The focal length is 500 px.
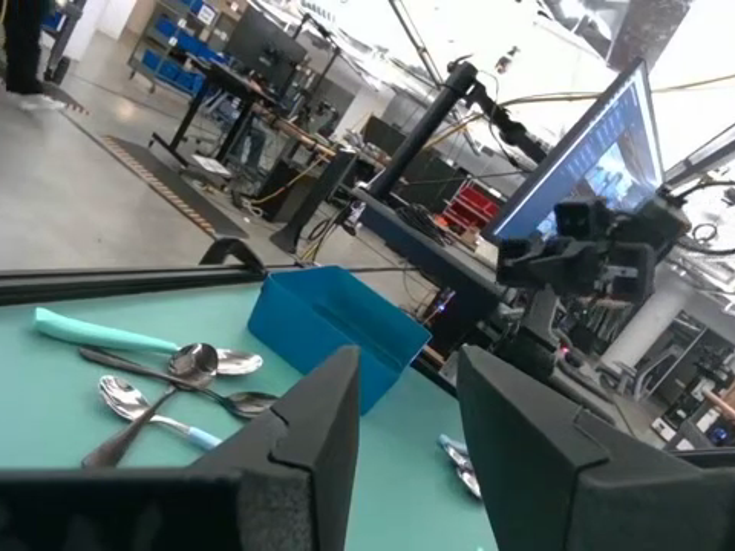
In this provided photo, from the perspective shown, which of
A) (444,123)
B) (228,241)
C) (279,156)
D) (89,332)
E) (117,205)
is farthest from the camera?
(279,156)

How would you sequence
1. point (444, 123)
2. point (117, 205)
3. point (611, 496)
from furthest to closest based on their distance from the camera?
point (117, 205)
point (444, 123)
point (611, 496)

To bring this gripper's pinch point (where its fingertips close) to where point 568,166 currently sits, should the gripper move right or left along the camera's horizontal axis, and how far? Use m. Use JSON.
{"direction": "right", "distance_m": 0.377}

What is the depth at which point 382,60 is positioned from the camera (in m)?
4.549

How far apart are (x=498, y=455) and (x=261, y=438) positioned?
4.0 centimetres

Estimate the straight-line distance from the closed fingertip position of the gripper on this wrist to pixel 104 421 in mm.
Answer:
291

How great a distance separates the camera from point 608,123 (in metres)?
0.966

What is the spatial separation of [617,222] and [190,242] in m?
2.807

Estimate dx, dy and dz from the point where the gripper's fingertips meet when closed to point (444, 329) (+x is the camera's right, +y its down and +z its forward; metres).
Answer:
(0.137, 0.084, 0.841)

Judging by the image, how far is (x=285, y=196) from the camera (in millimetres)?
4268

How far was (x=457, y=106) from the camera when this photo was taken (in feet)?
4.002

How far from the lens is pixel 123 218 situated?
2785 millimetres

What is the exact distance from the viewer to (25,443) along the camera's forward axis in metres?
0.275

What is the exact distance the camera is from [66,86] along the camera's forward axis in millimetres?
4285

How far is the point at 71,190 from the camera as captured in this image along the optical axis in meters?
2.692

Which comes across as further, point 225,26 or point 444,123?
point 225,26

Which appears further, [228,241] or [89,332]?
[228,241]

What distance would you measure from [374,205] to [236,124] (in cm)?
348.4

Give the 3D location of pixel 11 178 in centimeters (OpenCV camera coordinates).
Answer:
(-177.8, -48.5, 244.8)

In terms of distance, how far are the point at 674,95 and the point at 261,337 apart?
3751 millimetres

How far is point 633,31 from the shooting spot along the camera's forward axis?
323.8 centimetres

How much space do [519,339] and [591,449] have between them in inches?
27.30

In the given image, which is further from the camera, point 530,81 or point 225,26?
point 225,26

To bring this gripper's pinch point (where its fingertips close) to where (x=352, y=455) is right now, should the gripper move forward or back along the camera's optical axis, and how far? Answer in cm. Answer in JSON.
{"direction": "back", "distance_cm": 2.1}

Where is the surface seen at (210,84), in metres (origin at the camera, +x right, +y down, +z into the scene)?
(-1.286, -1.558, 4.049)

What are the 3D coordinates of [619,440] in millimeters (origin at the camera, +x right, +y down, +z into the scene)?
(33, 22, 65)

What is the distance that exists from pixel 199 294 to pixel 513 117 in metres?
0.970
